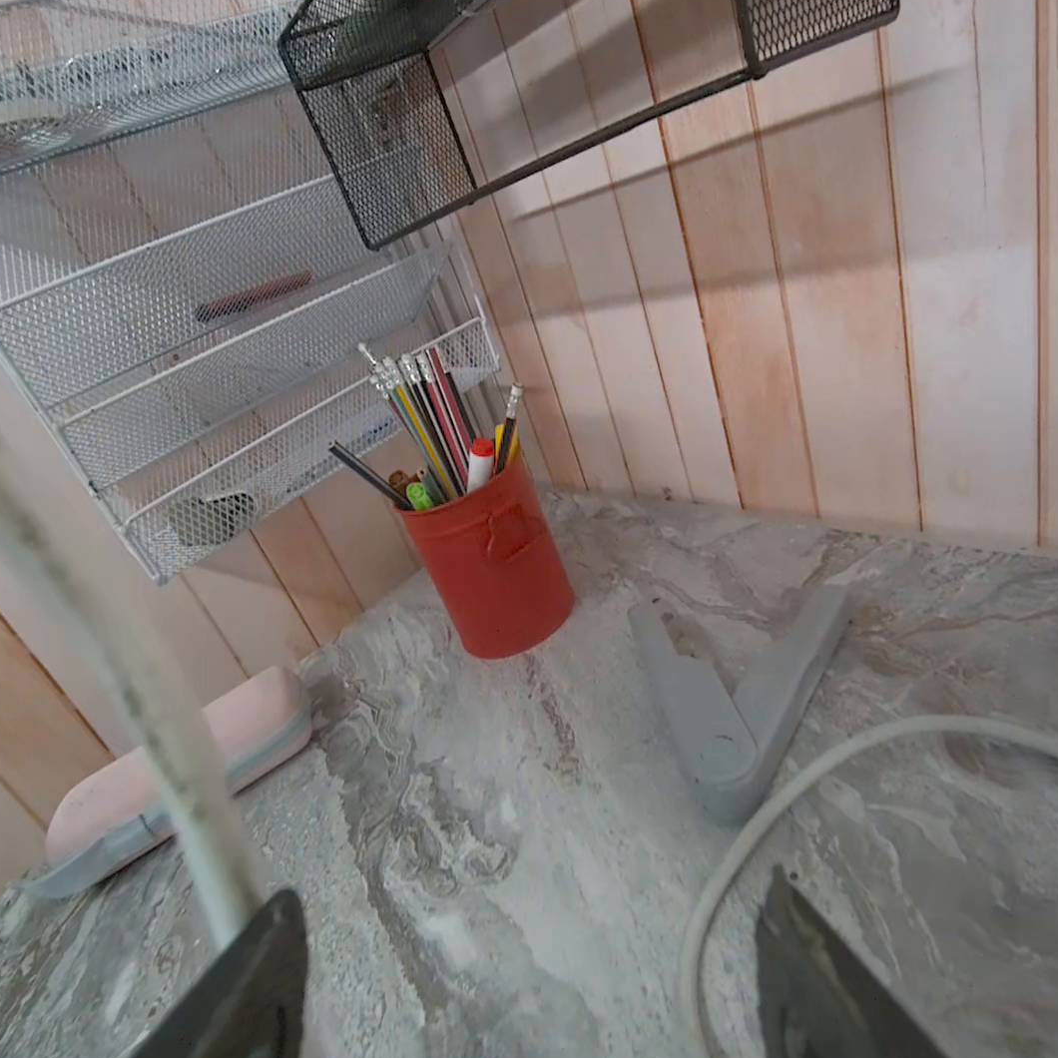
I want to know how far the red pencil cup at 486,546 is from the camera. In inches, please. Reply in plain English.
In this image, the depth of the red pencil cup at 486,546 is roughly 17.1 in.
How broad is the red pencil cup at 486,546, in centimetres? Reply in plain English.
The physical width of the red pencil cup at 486,546 comes out to 8.4 cm.
